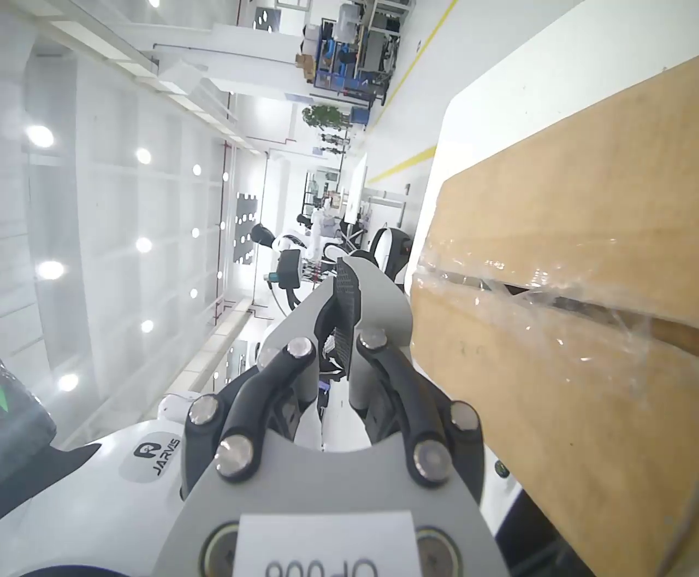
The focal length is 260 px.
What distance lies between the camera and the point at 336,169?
6.725m

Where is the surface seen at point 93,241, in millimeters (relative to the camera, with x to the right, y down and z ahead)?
(-3728, -489, 3730)

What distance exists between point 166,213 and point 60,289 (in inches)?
89.46

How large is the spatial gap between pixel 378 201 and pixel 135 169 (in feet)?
14.573

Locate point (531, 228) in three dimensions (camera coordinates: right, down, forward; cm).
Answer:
(12.4, -3.1, 16.9)

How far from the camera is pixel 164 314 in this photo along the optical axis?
520.4cm

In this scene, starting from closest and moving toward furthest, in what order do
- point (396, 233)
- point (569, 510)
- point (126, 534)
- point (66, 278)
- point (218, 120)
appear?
point (569, 510)
point (126, 534)
point (396, 233)
point (66, 278)
point (218, 120)

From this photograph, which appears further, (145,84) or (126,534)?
(145,84)

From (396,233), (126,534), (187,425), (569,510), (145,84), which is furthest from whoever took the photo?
(145,84)

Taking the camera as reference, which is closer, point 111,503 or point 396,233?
point 111,503

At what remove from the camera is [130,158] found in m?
4.177

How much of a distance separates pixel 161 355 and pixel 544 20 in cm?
668.9

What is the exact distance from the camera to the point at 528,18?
4.041 ft

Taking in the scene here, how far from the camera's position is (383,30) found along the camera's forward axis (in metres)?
3.935

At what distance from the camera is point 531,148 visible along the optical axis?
17.9 cm

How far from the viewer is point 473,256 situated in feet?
0.761

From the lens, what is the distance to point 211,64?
4450 mm

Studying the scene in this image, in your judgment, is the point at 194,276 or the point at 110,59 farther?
the point at 194,276

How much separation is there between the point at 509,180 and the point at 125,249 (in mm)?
5605

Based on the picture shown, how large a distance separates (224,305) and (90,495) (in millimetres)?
7467

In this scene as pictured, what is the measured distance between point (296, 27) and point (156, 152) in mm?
3626

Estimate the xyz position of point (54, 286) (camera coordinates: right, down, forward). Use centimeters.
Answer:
(-386.7, 16.3, 324.8)

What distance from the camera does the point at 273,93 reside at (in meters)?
4.953
